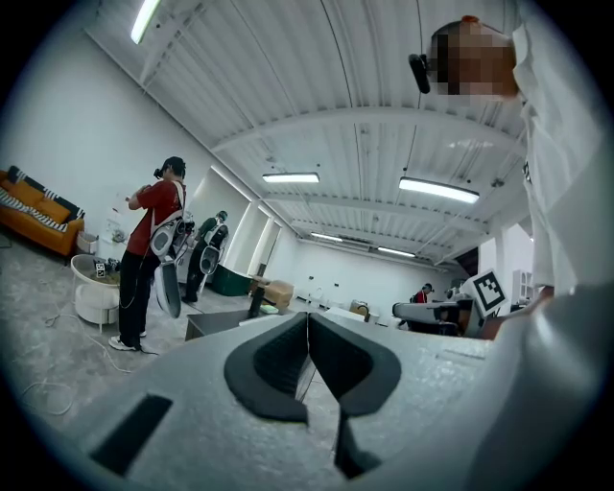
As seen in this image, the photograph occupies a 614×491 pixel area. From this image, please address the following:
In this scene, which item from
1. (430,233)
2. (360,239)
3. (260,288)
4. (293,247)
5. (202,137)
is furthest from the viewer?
(293,247)

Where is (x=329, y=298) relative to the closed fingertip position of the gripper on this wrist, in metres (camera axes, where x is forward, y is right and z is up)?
(4.964, 0.782, -2.057)

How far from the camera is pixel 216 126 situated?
1.99m

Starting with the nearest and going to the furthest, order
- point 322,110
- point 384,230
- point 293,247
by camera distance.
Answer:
point 322,110 → point 384,230 → point 293,247

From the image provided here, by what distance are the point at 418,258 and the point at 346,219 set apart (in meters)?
2.99

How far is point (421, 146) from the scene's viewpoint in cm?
140.3

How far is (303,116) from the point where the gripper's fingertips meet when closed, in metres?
2.18

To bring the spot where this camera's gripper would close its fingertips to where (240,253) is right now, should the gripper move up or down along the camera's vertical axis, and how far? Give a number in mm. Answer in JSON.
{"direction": "down", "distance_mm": 331}

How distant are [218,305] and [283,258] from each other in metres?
3.40

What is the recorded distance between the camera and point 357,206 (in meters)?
3.07

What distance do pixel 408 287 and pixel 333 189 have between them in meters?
4.17

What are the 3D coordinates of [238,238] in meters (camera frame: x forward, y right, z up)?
(3.977, -2.014, 0.083)

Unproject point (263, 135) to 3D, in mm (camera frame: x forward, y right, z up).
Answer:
(1863, -673, 1597)

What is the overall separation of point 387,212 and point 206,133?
4078 mm

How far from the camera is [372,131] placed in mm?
1519

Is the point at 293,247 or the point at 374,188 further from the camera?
the point at 293,247

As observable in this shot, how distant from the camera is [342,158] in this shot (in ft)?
7.05

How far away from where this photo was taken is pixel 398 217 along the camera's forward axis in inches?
123.22

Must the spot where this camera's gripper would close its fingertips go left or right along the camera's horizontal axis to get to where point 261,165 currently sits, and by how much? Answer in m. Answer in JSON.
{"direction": "left", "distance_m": 1.033}

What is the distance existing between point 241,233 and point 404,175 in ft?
13.60

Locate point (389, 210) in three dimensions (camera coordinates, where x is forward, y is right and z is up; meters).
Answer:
(2.804, 1.710, 0.649)

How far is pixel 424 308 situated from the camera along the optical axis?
0.19m

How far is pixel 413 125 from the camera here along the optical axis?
3.943ft

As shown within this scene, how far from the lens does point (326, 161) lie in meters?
2.33

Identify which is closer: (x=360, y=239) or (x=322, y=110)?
(x=322, y=110)

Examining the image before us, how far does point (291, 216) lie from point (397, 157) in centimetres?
405.0

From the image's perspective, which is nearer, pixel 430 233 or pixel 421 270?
pixel 430 233
